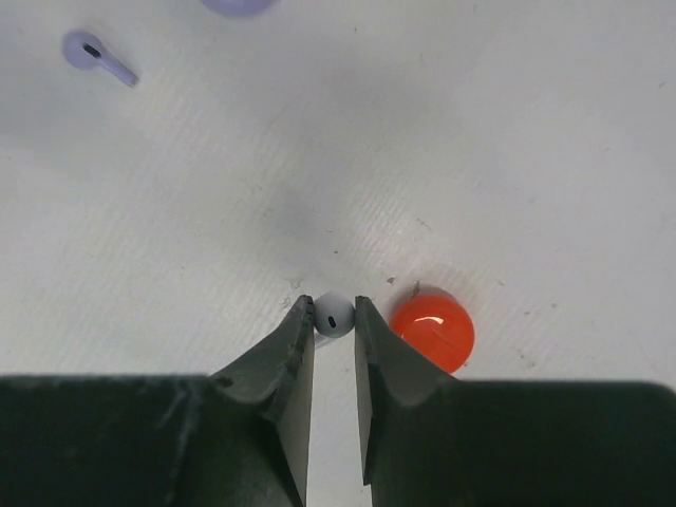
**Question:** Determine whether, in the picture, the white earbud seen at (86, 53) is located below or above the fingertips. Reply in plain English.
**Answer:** In the picture, the white earbud seen at (86, 53) is above the fingertips.

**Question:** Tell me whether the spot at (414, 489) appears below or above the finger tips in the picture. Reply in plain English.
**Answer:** In the picture, the spot at (414, 489) is below the finger tips.

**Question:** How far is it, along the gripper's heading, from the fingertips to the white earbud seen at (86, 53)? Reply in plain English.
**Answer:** The fingertips would draw level with the white earbud seen at (86, 53) after a forward move of 0.106 m.

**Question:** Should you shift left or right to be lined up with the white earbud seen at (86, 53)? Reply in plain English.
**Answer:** The white earbud seen at (86, 53) lies to the gripper's left.

